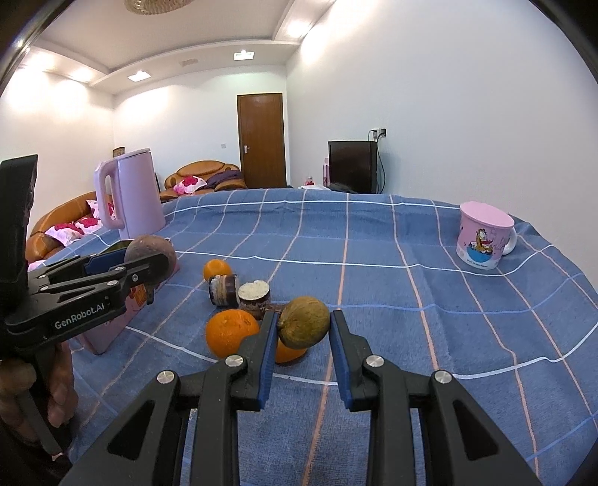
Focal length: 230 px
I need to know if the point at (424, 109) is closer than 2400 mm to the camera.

yes

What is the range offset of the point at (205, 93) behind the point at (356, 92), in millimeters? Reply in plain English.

Relative to the camera, the point at (205, 93) is deeper than the point at (356, 92) by 1588 mm.

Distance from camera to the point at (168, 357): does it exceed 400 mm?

no

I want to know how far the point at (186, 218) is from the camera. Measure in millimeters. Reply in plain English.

The point at (186, 218) sits 520 mm from the camera.

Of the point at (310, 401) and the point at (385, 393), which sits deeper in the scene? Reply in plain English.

Between the point at (310, 401) and the point at (385, 393), the greater distance from the camera belongs to the point at (310, 401).

